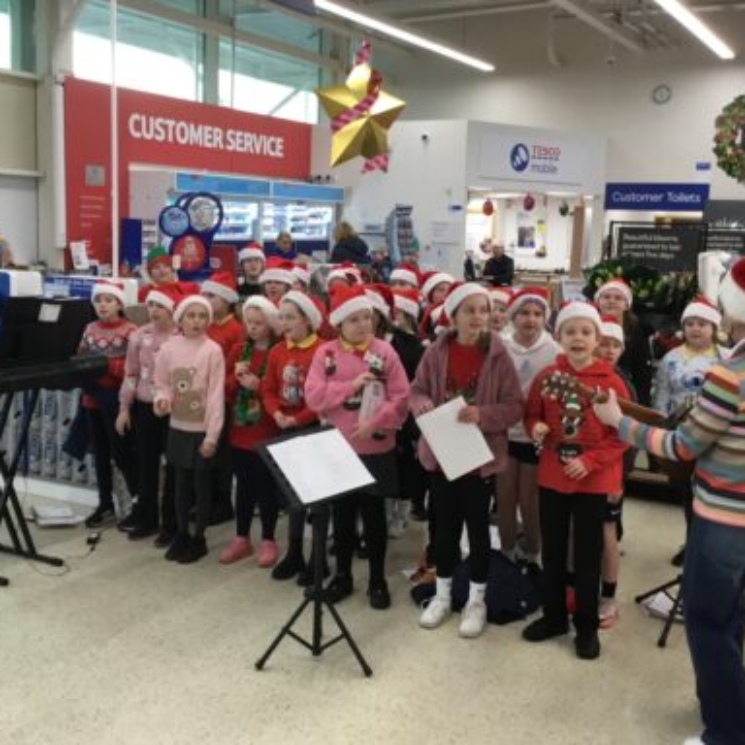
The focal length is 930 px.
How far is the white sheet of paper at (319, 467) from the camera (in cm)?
336.5
